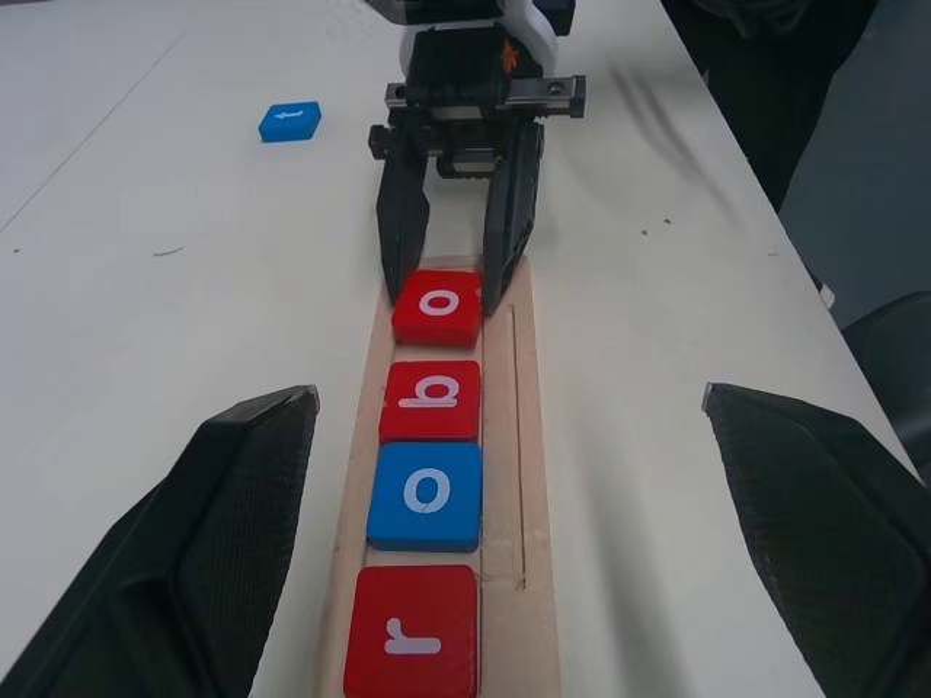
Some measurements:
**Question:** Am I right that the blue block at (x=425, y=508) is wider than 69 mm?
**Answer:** no

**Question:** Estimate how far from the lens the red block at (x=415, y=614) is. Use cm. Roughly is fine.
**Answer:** 14 cm or so.

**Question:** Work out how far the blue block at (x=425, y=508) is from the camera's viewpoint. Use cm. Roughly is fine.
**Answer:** Its depth is about 16 cm.

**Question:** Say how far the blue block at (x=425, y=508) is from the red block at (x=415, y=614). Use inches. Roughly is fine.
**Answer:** ~1 in

